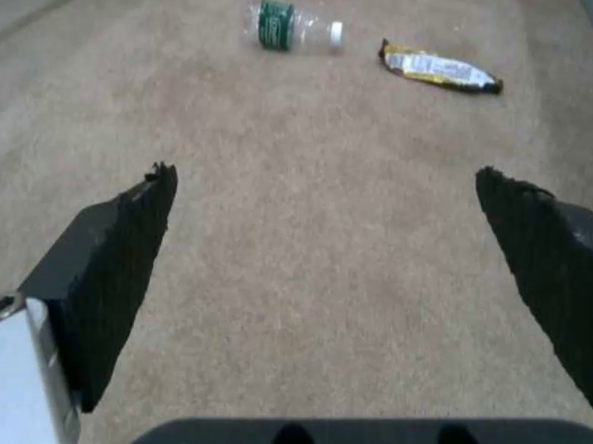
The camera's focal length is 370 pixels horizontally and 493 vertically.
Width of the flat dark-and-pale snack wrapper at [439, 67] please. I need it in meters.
approx. 0.049 meters
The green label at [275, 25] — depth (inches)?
approx. 25.3 inches
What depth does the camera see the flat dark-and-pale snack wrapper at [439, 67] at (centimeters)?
approx. 60.4 centimeters
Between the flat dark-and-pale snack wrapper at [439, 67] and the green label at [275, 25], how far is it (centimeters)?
approx. 28.2 centimeters
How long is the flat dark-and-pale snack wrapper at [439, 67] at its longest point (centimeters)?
approx. 19.9 centimeters
